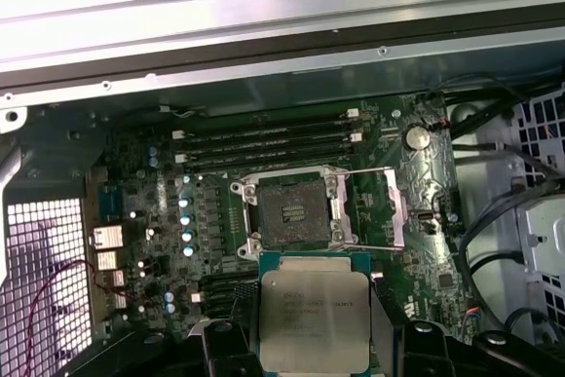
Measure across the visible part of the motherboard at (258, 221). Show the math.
Real size ≈ 29.7 cm
Edges: (98, 229), (459, 213)
Apparent size = √((459 - 98)² + (229 - 213)²) = 361 px
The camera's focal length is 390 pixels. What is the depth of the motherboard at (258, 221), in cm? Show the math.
Distance = focal length · real size / apparent size = 390 · 29.7 / 361 = 32.1 cm
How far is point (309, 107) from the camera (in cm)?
33.6
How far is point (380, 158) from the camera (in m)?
0.334
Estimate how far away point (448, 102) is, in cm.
34.9
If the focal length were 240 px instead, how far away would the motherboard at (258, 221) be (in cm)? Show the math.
Distance = focal length · real size / apparent size = 240 · 29.7 / 361 = 19.7 cm
